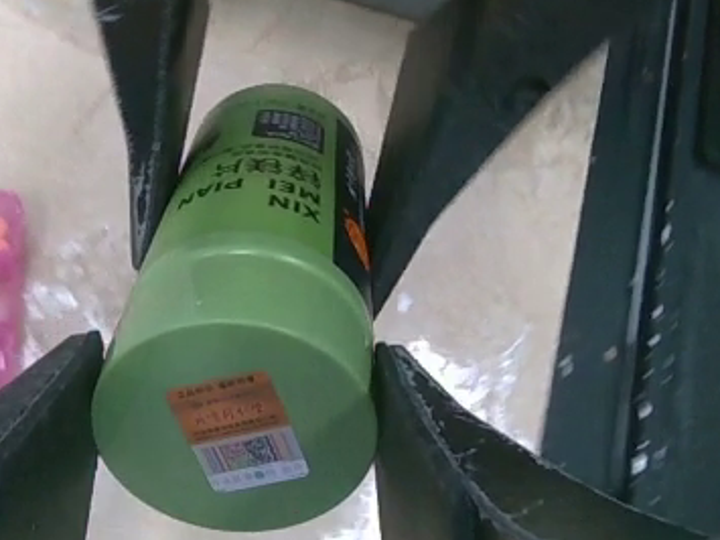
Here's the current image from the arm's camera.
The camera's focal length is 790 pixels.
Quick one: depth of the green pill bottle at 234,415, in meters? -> 0.132 m
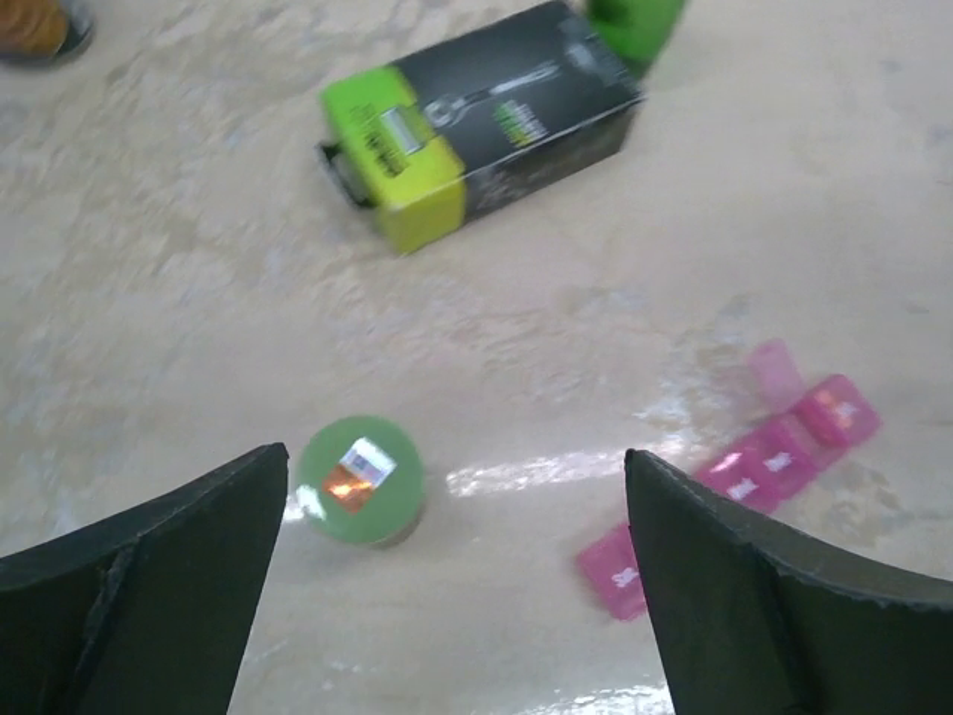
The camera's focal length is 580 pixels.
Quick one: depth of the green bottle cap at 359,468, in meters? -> 0.224 m
